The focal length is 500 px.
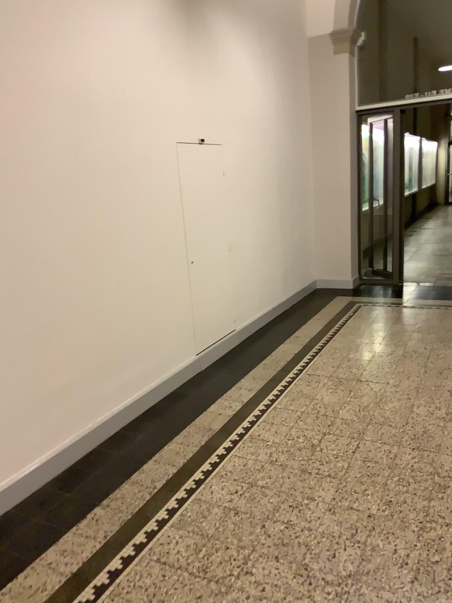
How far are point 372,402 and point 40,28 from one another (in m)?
2.82

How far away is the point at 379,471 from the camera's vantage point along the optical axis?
246 centimetres

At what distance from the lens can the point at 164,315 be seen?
3562 millimetres

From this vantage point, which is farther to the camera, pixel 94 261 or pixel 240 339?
pixel 240 339

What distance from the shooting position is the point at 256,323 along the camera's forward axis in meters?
4.91

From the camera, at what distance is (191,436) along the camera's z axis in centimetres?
293

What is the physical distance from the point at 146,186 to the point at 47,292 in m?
1.08

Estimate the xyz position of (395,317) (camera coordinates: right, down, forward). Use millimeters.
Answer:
(1648, 223, 4824)

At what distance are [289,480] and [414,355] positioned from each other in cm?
191

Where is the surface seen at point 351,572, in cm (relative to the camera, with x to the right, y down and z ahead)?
(47, 103, 186)

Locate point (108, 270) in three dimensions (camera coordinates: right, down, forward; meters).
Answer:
(-0.70, -0.14, 3.01)

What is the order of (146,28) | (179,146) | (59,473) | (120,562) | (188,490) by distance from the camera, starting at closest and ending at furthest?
(120,562)
(188,490)
(59,473)
(146,28)
(179,146)

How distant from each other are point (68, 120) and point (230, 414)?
1.96 m

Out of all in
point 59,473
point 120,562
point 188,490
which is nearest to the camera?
point 120,562

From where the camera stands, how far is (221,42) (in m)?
4.11

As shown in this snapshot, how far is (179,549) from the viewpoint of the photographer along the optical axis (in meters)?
2.03

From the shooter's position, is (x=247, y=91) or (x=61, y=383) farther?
(x=247, y=91)

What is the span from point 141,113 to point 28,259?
1.31m

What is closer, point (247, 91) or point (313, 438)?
point (313, 438)

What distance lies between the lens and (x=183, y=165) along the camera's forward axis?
3680mm

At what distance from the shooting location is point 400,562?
6.19 ft

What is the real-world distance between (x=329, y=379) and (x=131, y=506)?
5.84 feet

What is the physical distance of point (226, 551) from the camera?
6.57 ft
